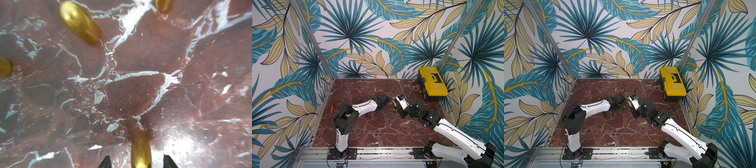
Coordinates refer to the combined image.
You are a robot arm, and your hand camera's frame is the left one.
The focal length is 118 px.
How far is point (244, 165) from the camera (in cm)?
12.3
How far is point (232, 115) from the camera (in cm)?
11.8
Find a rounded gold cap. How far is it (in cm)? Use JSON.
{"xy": [141, 158], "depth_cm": 9.1}
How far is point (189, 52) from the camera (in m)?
0.113
